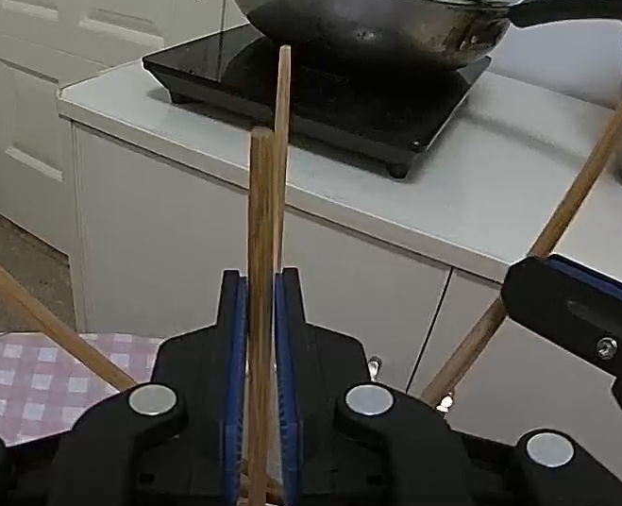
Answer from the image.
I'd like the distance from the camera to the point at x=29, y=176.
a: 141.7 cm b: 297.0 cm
a
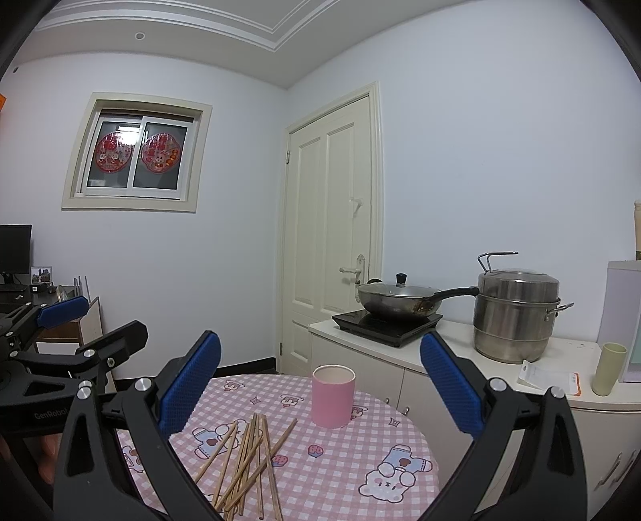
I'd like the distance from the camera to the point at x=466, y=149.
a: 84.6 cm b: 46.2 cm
a
